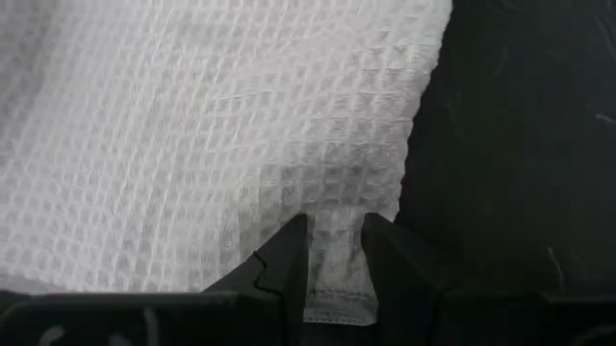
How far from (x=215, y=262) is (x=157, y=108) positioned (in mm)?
66

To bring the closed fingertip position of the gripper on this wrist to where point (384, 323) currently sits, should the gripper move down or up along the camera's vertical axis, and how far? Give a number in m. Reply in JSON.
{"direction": "down", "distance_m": 0.023}

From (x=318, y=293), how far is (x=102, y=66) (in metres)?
0.127

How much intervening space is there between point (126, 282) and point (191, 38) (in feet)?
0.324

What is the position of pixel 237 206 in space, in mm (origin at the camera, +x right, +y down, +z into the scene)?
(-27, 11, 115)

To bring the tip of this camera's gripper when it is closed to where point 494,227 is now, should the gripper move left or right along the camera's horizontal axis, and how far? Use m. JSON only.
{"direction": "right", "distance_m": 0.045}

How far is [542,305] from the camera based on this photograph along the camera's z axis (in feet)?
0.119

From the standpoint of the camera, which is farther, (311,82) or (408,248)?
(311,82)

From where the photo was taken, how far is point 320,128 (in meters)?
0.109

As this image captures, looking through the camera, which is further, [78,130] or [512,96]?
[78,130]

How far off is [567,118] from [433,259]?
64 mm

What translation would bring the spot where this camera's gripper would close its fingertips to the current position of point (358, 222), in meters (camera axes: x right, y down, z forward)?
(0.006, -0.003, -0.004)

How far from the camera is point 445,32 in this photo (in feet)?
0.337

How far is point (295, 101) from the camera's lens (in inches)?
4.55

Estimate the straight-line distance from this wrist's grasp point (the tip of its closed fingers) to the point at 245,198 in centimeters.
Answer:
3.6

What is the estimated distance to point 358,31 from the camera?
0.114 metres

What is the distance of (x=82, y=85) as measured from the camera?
13.1 centimetres

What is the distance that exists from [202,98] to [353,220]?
0.076 m

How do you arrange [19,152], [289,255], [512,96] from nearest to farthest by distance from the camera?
[289,255] → [512,96] → [19,152]

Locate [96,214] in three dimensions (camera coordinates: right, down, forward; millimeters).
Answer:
(-86, 15, 123)

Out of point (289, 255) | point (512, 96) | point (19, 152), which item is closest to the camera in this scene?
point (289, 255)

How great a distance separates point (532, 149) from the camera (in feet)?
0.305

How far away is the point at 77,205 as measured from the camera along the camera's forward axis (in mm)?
125

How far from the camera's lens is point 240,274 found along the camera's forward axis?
0.065 m

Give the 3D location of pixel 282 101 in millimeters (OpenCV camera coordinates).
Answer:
(-11, -28, 117)

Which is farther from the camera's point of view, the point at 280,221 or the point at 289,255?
the point at 280,221

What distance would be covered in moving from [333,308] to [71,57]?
0.147 meters
